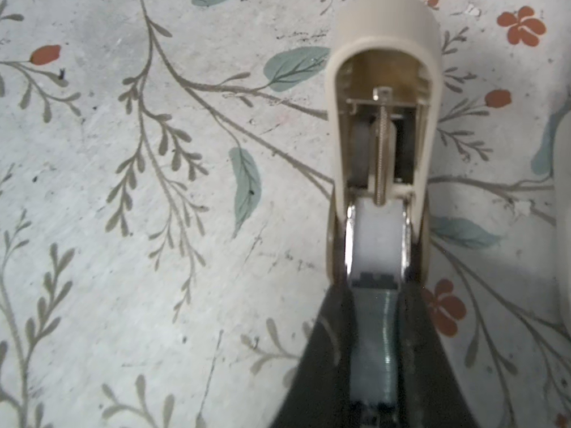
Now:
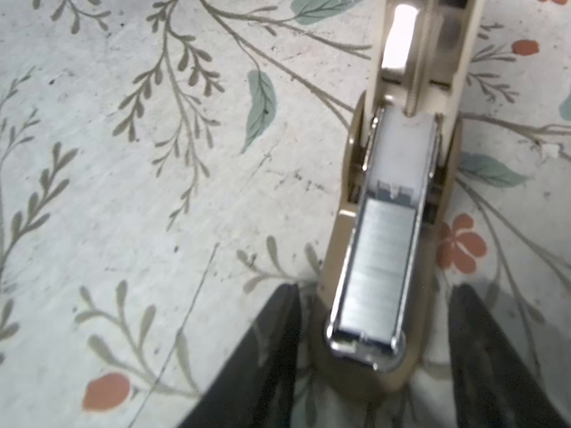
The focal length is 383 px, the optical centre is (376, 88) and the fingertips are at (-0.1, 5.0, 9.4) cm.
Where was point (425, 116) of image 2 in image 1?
[394, 203]
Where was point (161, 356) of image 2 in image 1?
out of view
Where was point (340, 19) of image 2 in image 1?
[314, 82]
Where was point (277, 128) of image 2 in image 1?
[264, 208]
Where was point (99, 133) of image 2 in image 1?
[92, 230]
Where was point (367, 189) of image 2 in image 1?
[351, 278]
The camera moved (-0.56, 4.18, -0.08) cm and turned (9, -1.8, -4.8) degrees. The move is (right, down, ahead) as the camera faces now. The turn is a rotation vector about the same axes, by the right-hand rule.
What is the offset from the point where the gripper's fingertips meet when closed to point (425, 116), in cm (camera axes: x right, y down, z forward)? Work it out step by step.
Same point in image 1: (394, 203)
Lens distortion: small
Without the rotation = (394, 203) rotated by (-9, 1.8, 4.8) degrees = (395, 274)
Parallax in y = 274 - 116 = 158 px
Pixels from centre = 274 - 88 = 186 px
Depth = (focal length * move down - pixels from centre * move ahead) / parallax = (383 * 4.18 - 186 * (-0.08)) / 158 = (1600.94 - (-14.88)) / 158 = 1615.82 / 158 = 10.2 cm
Right of the camera = (x - centre x) * depth / focal length = (425 - 376) * 10.2 / 383 = 1.3 cm
Down from the camera = (y - centre y) * depth / focal length = (116 - 88) * 10.2 / 383 = 0.7 cm
From the fingertips = (right, down, depth) - fingertips = (1.3, 0.7, 10.2) - (-0.1, 5.0, 9.4) = (1.4, -4.3, 0.8) cm
Is that point where the fingertips would close? no
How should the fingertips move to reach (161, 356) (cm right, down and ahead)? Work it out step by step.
Same point in image 1: out of view, so can't triangulate
Depth by eye ~ 9.5 cm
Right of the camera ~ -5.3 cm
Down from the camera ~ 6.2 cm
From the fingertips = (right, down, depth) - fingertips = (-5.3, 6.2, 9.5) - (-0.1, 5.0, 9.4) = (-5.2, 1.2, 0.1) cm
Is that point where the fingertips would close? no
